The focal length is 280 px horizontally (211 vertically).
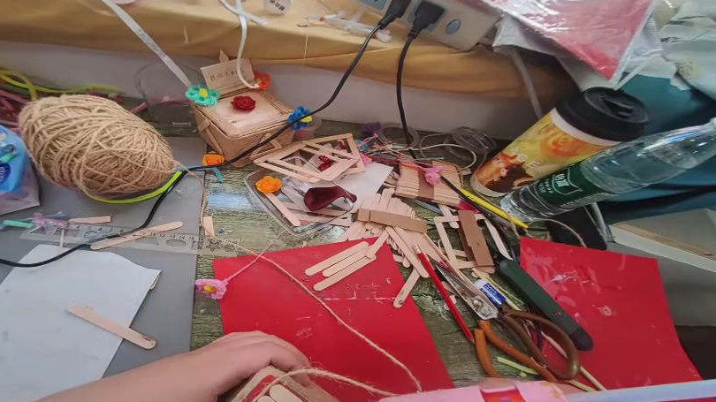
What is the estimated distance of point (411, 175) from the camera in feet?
1.432

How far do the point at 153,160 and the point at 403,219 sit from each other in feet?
0.994

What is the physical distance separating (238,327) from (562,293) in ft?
1.346

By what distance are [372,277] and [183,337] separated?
21.2cm

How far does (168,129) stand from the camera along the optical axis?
0.350 metres

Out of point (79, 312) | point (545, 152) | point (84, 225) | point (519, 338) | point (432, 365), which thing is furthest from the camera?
point (545, 152)

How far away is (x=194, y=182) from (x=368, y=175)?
9.08 inches

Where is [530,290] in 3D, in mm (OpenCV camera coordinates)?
(205, 147, 378)

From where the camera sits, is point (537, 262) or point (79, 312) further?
point (537, 262)

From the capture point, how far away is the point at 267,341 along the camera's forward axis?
199mm

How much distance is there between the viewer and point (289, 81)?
41.1 centimetres

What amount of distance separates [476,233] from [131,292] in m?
0.415

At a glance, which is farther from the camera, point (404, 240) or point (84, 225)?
point (404, 240)

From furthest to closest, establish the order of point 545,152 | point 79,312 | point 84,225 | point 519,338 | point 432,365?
point 545,152, point 519,338, point 432,365, point 84,225, point 79,312

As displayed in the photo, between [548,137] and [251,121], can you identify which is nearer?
[251,121]

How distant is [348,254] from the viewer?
33.2 cm

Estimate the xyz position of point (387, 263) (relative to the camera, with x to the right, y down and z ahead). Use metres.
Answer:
(0.033, 0.100, 0.345)

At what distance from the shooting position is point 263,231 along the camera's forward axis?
1.051 feet

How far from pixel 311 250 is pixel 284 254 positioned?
0.033 meters

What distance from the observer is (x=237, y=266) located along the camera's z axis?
11.00 inches

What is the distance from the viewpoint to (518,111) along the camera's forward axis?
0.532m

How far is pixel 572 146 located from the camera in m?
0.369

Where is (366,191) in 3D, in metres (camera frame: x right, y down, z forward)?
(0.009, -0.016, 0.394)
